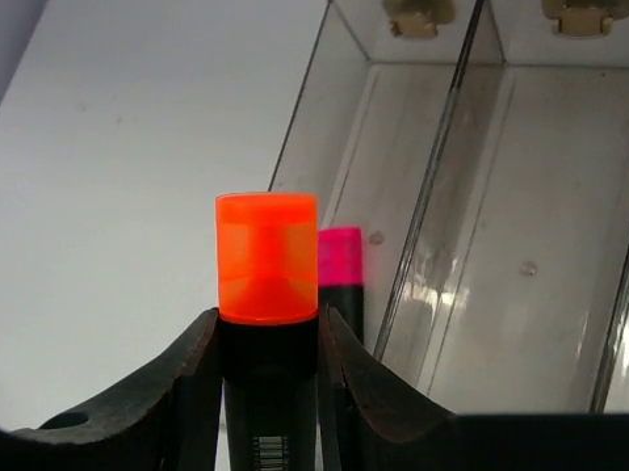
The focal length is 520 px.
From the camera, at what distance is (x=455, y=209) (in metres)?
0.27

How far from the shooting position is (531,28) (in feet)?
0.84

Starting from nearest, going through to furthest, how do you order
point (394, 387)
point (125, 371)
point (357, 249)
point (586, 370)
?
1. point (394, 387)
2. point (586, 370)
3. point (357, 249)
4. point (125, 371)

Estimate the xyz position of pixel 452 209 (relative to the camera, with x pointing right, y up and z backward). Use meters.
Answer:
(0.069, 0.013, -0.263)

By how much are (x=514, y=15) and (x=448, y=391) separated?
7.11 inches

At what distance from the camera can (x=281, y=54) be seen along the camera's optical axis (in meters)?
0.36

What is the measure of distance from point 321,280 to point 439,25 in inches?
5.77

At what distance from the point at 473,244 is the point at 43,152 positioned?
0.37 meters

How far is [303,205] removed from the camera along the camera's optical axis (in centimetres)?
13.0

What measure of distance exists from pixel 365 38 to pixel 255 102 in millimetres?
91

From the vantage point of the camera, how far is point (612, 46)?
250 mm

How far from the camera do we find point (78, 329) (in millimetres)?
365

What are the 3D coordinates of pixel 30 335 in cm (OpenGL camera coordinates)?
(-21.9, -7.7, -38.6)

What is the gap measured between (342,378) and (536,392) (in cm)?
17.6

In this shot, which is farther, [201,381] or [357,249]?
[357,249]

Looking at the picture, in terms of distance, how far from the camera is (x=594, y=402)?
221 mm

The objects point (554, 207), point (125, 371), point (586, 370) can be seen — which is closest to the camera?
point (586, 370)

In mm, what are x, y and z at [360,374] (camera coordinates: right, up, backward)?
(8, -25, -94)

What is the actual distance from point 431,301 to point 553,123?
0.355 feet

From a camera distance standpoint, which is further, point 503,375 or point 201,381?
point 503,375

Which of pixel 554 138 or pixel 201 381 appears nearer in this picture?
pixel 201 381

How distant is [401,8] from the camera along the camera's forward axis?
275 millimetres

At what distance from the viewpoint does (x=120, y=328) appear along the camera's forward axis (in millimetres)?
349
